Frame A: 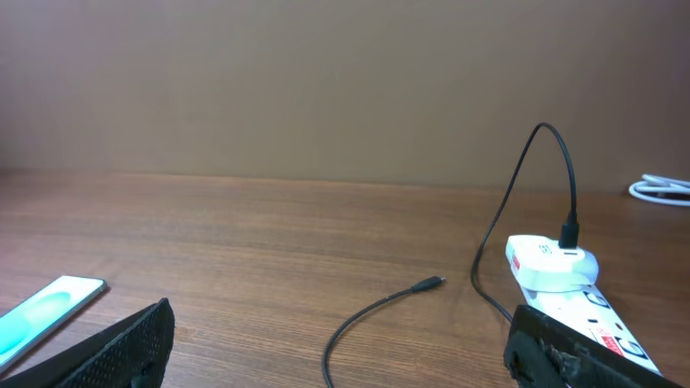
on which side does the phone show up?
Left
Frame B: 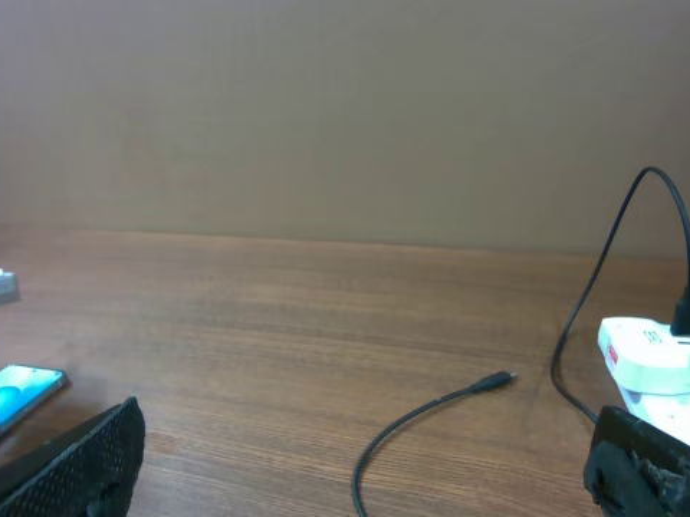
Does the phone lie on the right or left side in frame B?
Left
